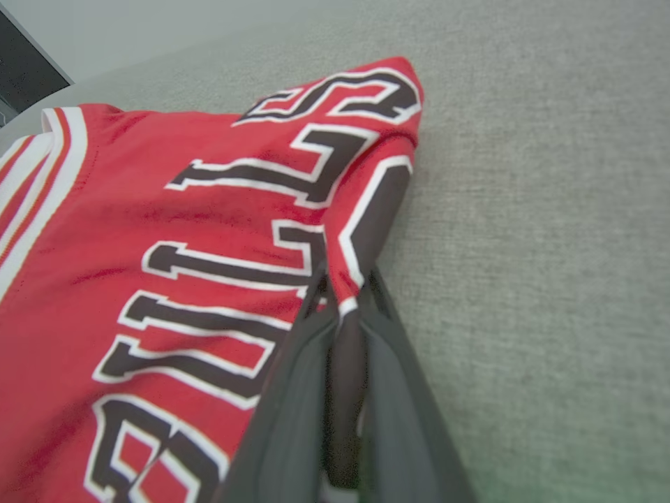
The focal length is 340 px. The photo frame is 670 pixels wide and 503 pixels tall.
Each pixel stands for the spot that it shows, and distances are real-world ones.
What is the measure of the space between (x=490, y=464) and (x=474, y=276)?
0.045 m

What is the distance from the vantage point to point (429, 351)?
0.287 feet

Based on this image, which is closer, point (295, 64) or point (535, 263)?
point (535, 263)

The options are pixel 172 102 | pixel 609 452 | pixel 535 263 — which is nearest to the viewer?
pixel 609 452

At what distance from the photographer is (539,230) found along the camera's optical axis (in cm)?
9.4

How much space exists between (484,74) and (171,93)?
0.728ft

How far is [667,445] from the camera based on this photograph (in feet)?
0.203

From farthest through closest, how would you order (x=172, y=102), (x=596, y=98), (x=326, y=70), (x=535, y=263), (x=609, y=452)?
(x=172, y=102)
(x=326, y=70)
(x=596, y=98)
(x=535, y=263)
(x=609, y=452)

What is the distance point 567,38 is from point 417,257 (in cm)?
12.9

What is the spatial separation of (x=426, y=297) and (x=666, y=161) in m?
0.082

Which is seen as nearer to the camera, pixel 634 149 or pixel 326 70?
pixel 634 149

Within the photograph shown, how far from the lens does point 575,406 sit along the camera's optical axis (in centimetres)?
7.1

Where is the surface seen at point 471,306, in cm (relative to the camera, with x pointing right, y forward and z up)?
(3.6, 8.9, -1.4)

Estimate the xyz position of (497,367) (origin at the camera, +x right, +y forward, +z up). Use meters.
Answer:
(0.039, 0.080, -0.028)

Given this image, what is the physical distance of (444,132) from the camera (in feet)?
0.427

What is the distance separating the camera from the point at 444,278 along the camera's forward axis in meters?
0.096

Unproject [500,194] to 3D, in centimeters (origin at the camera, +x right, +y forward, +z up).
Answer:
(5.2, 10.5, 1.8)

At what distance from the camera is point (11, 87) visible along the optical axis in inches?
61.52

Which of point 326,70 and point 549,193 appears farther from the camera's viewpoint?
point 326,70

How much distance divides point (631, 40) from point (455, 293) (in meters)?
0.137

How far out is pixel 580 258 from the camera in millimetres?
86

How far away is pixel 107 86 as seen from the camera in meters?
0.355

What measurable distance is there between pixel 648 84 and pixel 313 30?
212 millimetres
